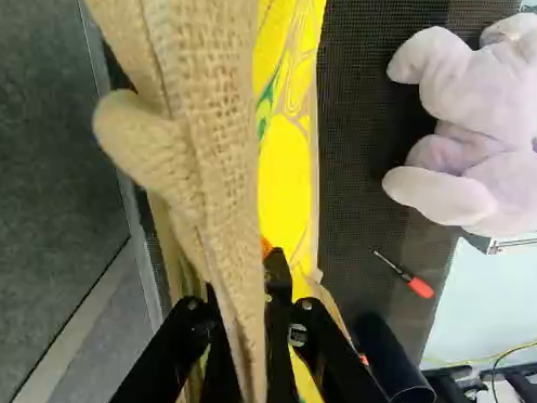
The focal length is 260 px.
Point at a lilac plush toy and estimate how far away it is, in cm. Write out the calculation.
Position in the image: (484, 174)
Endpoints: (464, 43), (488, 235)
Apparent size = √((488 - 464)² + (235 - 43)²) = 193 px
True size ≈ 25.0 cm
Distance = focal length × true size / apparent size = 260 × 25.0 / 193 = 33.7 cm
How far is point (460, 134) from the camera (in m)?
0.35
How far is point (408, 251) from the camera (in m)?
0.53
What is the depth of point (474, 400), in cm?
170.2
